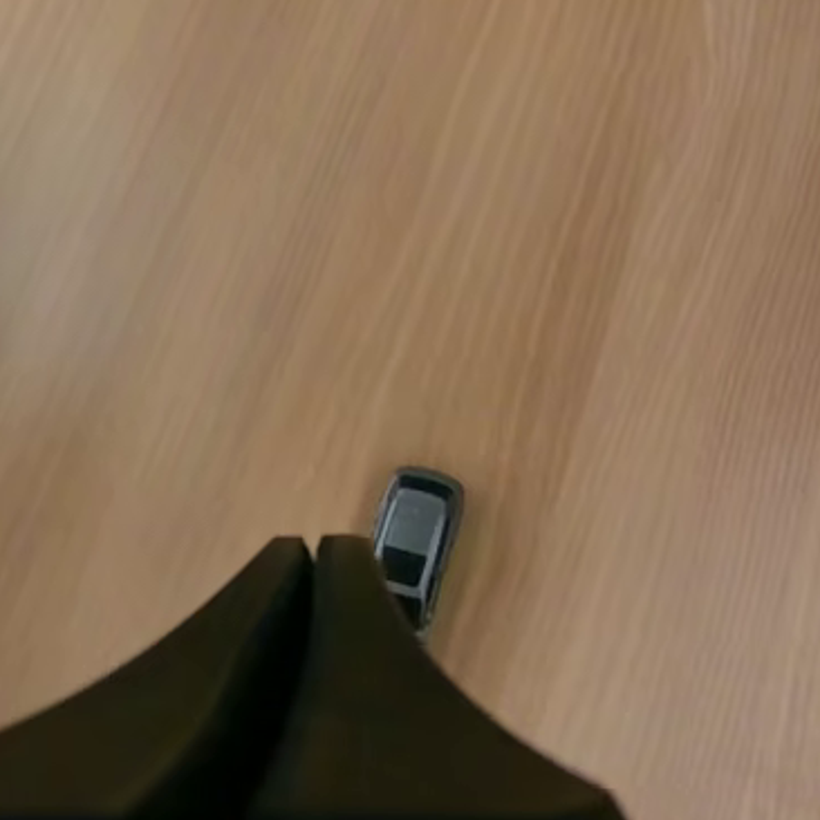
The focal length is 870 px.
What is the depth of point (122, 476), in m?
0.296
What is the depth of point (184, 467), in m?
0.296
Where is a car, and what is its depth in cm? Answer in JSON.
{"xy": [415, 532], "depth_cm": 27.4}
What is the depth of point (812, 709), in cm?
28.5
